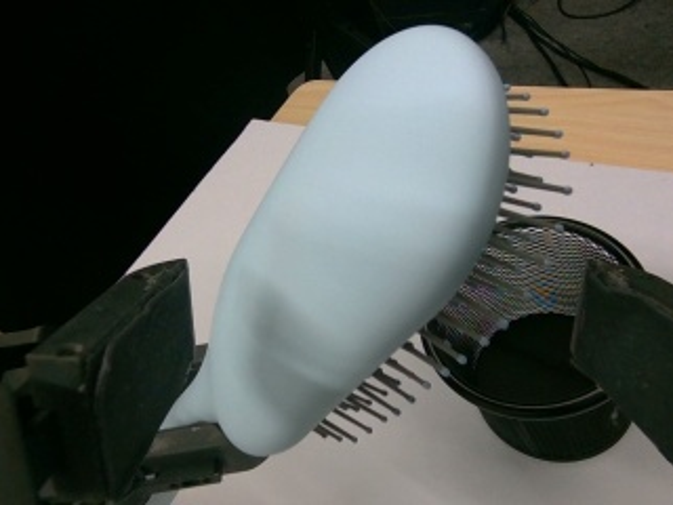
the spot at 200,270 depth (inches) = 17.8
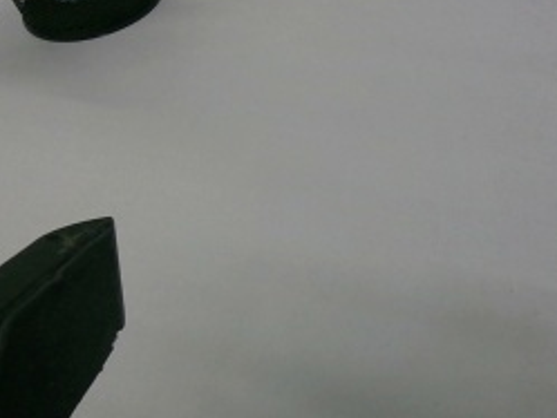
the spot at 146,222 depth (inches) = 7.2
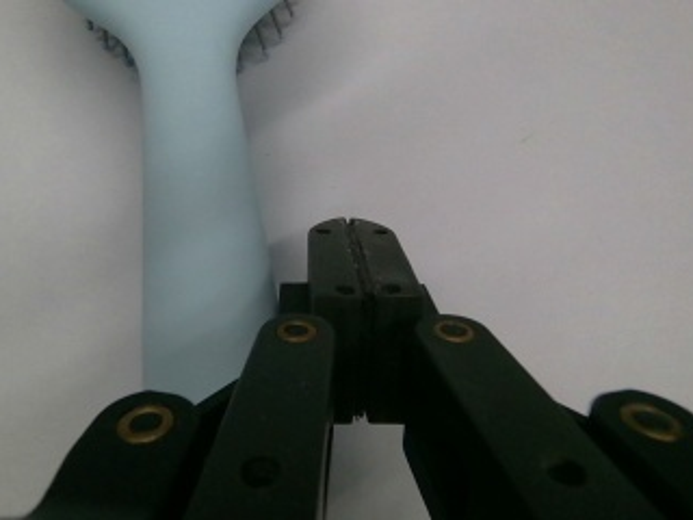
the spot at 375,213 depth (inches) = 4.9
